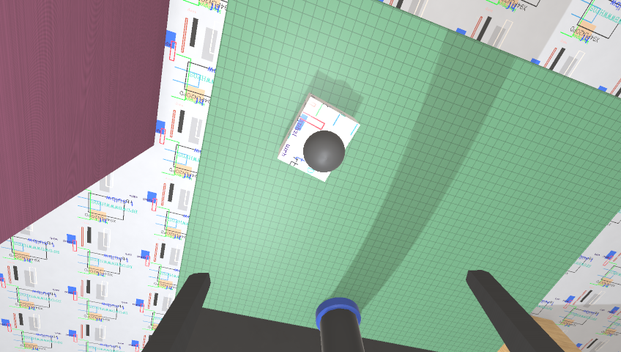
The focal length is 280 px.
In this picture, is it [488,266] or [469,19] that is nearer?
[488,266]

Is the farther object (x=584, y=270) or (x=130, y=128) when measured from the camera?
(x=584, y=270)

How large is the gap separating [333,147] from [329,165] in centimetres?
2.3

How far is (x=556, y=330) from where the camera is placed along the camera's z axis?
5.154 ft

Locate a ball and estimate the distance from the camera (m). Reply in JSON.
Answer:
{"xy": [324, 151], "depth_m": 0.326}

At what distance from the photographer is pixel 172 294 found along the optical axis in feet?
4.752

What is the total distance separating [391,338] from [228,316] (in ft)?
1.247

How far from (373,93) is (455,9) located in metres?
0.854

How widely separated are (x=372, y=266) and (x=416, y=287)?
0.108 metres

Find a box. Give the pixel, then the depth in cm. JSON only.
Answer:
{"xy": [311, 123], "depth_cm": 36.4}

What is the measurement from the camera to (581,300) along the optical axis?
1593 mm

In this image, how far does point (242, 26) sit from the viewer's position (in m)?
0.355

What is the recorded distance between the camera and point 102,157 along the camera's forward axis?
2.619 feet

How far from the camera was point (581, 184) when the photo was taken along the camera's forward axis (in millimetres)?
470

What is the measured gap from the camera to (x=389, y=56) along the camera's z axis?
0.376 metres

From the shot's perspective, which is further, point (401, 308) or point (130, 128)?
point (130, 128)

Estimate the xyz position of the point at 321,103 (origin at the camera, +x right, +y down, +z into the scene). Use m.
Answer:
(0.014, -0.093, 0.355)

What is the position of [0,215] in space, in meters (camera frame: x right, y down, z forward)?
(-0.586, 0.074, 0.527)

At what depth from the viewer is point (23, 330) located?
1507 millimetres
